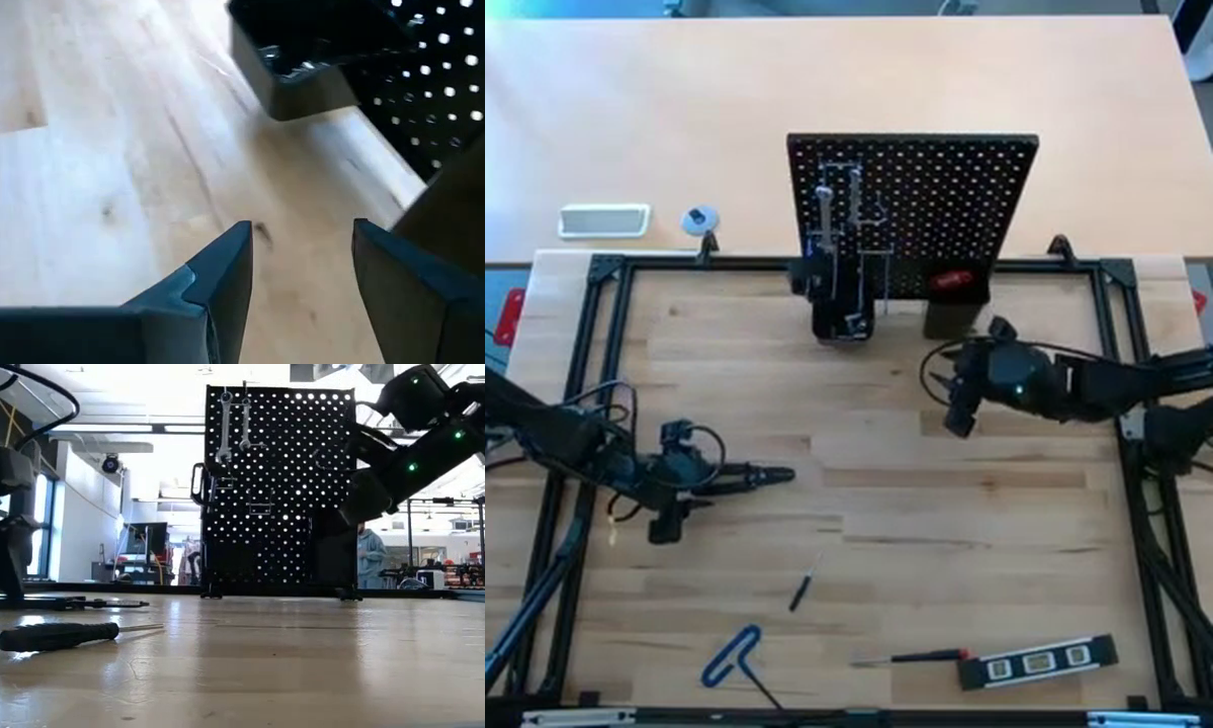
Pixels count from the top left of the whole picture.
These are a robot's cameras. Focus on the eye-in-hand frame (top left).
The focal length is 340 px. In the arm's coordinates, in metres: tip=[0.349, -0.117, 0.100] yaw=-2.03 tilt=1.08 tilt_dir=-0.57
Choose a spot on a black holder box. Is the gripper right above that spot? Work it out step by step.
Black holder box: at (292, 60)
Going straight down, the gripper lands at: (254, 335)
Error right in the picture: about 0.013 m
Error up in the picture: about 0.182 m
Picture right, in the arm's axes = (cos(yaw), sin(yaw)) = (cos(-2.03), sin(-2.03)) = (-0.443, -0.896)
Picture up, in the arm's axes = (-sin(yaw), cos(yaw)) = (0.896, -0.443)
Move = error right * picture right + error up * picture up = 0.013 * (-0.443, -0.896) + 0.182 * (0.896, -0.443) = (0.157, -0.092) m
Goal = tip + move = (0.349, -0.117) + (0.157, -0.092) = (0.506, -0.209) m
Distance to move = sqrt(0.157^2 + (-0.092)^2) = 0.182 m
Lined up (within 0.02 m)? 0.182 >= 0.02, so no
